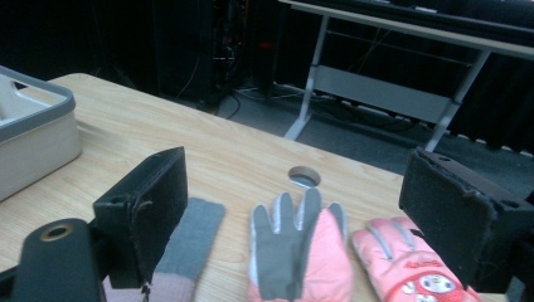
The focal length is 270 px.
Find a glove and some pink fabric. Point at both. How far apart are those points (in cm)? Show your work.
Glove: pixel (301, 272), depth: about 24.4 cm
Pink fabric: pixel (329, 276), depth: about 23.9 cm
Offset in the image plane: about 2.4 cm
Depth offset = 24.4 - 23.9 = 0.5 cm
Distance = sqrt(offset in the image plane^2 + depth offset^2) = sqrt(2.4^2 + 0.5^2) = 2.5 cm
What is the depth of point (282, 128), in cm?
170.2
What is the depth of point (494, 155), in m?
1.766
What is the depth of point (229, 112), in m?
1.779
